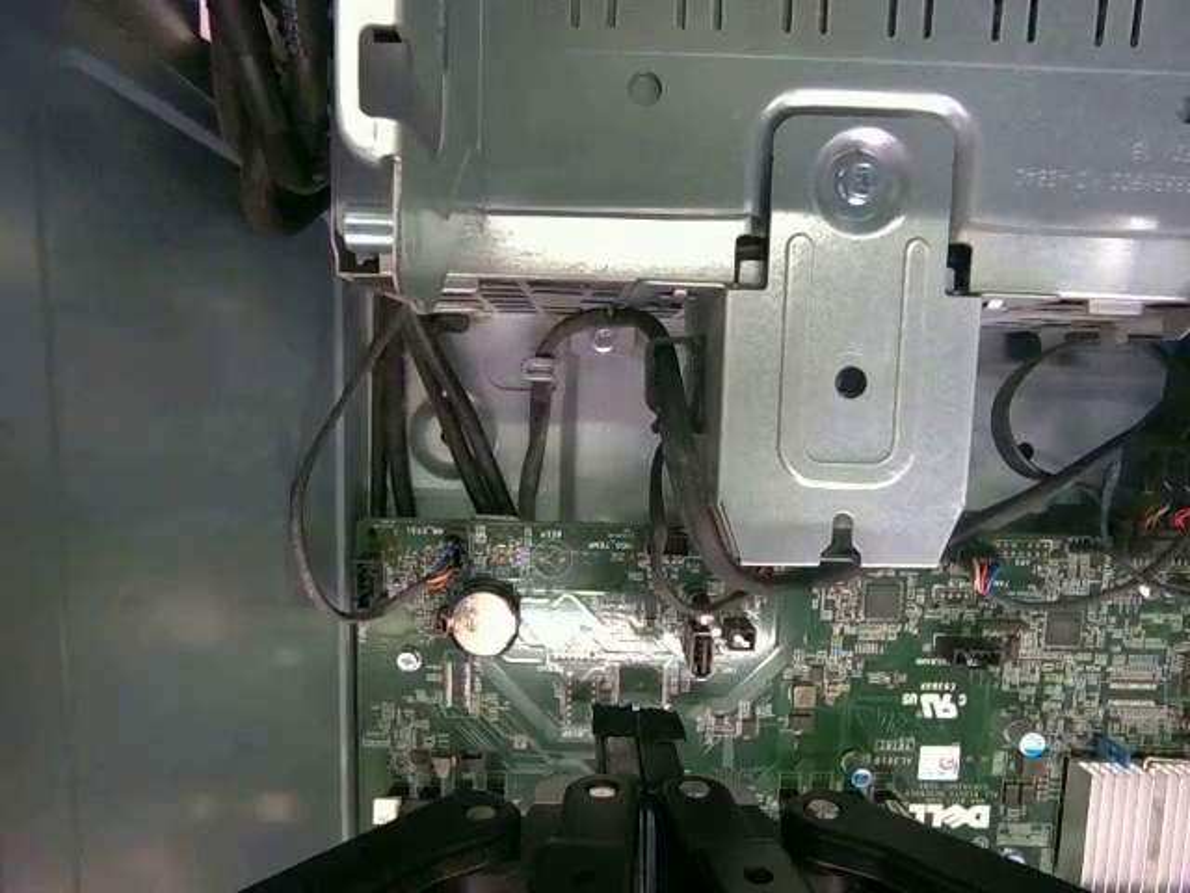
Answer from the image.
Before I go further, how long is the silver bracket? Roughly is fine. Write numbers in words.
eighty-one millimetres

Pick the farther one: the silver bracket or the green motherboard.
the green motherboard

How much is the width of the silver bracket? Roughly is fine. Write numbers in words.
fifty-one millimetres

